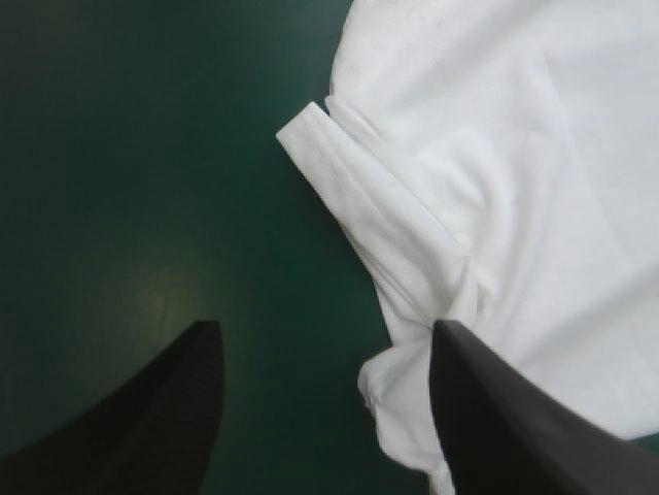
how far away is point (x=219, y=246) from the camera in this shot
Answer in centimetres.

27.1 centimetres

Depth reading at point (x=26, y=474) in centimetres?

6.1 centimetres

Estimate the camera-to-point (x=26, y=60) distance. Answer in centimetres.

27.3 centimetres

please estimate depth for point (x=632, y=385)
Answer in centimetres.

25.8 centimetres

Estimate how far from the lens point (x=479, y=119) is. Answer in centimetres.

25.9 centimetres

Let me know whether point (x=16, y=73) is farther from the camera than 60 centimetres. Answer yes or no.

No

